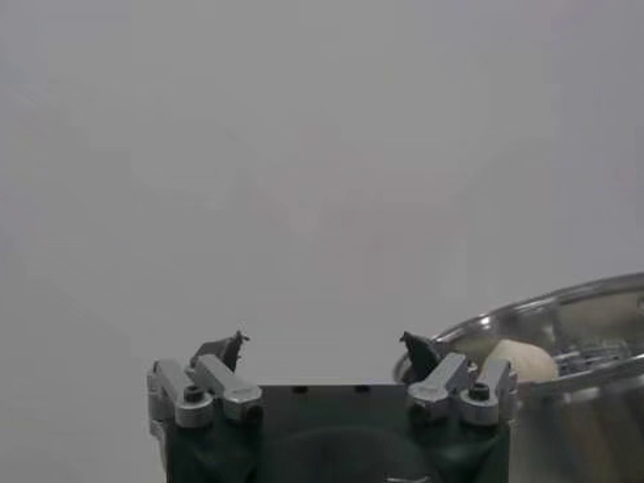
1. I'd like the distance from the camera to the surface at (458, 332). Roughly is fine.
20in
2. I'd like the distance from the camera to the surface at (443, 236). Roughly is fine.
28in
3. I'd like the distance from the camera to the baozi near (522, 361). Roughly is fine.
18in
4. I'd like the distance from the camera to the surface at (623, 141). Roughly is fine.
30in
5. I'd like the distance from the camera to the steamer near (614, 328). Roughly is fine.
19in
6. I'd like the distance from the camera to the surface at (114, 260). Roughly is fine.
25in
